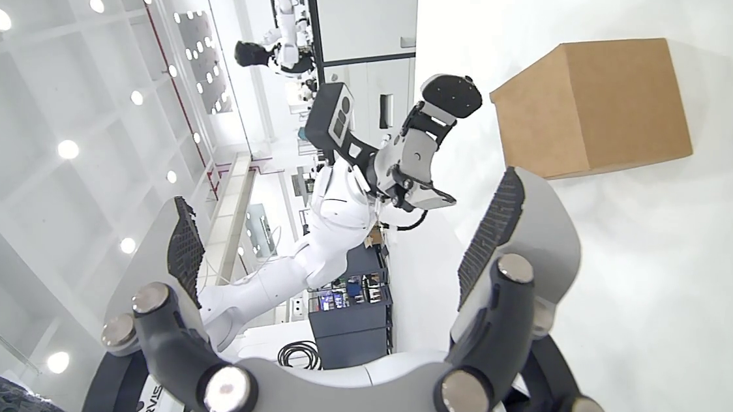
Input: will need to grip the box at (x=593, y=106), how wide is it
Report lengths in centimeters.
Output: approx. 8.4 cm
